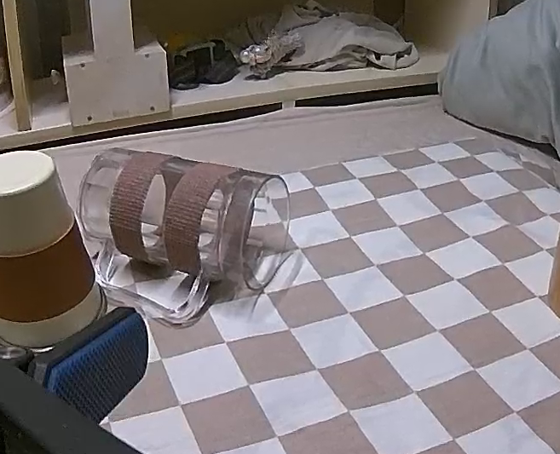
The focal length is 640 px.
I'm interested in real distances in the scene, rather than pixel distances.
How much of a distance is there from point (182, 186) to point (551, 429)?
262 millimetres

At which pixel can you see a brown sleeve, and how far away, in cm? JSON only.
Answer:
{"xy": [31, 245], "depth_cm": 34.7}

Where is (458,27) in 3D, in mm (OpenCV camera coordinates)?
(291, -326, 981)

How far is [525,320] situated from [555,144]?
415mm

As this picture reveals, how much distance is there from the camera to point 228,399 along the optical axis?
341 millimetres

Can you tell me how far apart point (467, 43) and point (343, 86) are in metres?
0.185

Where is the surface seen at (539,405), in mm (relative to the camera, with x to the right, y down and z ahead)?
(139, 102, 321)

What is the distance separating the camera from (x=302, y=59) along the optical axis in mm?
911

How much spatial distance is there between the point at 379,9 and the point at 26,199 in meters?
0.930

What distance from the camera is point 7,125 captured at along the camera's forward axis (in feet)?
2.489

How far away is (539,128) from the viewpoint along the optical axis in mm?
741

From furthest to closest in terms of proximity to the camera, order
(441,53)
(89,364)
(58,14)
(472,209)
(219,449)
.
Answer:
(441,53) > (58,14) > (472,209) > (219,449) > (89,364)

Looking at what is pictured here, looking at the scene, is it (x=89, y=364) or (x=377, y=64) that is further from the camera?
(x=377, y=64)

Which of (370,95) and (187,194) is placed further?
(370,95)

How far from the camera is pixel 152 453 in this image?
309 millimetres

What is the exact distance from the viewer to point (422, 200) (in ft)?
1.662

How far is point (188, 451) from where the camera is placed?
30.9 cm

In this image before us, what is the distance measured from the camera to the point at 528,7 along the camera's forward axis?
769mm

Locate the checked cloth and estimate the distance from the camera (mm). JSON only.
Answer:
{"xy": [377, 310], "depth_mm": 401}
